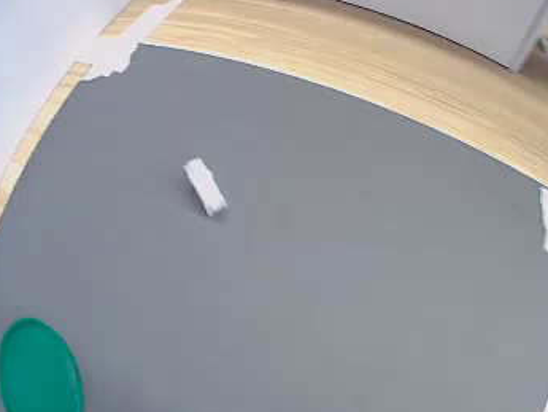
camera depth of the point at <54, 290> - 24.1 centimeters
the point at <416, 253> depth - 23.3 centimeters
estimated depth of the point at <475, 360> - 20.7 centimeters
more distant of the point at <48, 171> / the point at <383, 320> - the point at <48, 171>
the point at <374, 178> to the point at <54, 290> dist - 20.7 centimeters
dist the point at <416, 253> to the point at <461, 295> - 3.3 centimeters
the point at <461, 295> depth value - 22.2 centimeters
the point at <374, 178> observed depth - 25.2 centimeters
